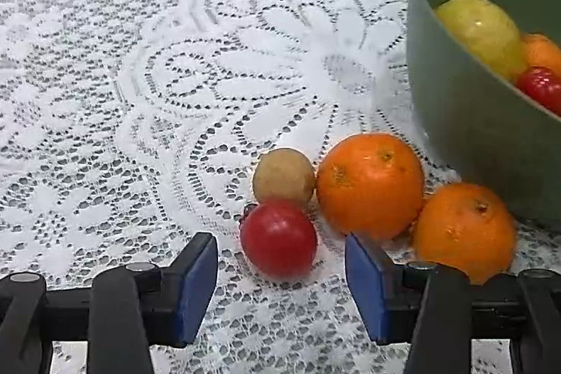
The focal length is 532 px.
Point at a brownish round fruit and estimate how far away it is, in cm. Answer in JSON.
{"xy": [284, 175], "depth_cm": 21.5}
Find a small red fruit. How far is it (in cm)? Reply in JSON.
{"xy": [279, 238], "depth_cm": 19.5}
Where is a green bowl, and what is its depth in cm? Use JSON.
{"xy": [548, 163], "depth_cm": 18.7}
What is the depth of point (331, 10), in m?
0.35
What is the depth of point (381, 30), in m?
0.34
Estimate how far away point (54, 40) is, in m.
0.29
